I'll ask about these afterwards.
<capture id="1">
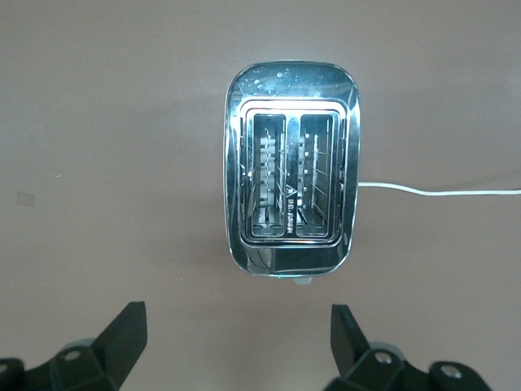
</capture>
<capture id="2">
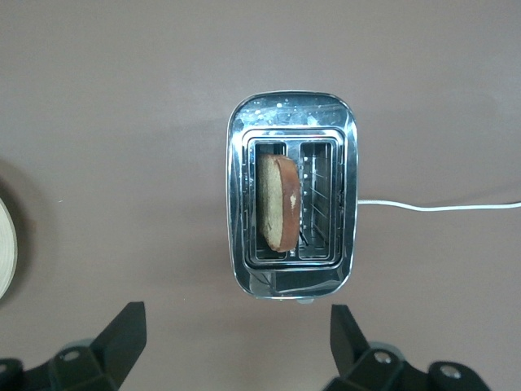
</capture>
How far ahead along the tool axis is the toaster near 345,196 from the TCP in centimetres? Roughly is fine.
21cm
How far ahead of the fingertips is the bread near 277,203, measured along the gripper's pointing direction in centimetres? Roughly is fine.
17cm
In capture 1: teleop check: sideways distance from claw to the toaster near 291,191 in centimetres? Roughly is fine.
5cm to the right
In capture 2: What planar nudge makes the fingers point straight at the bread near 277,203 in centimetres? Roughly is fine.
3cm to the right; 3cm up
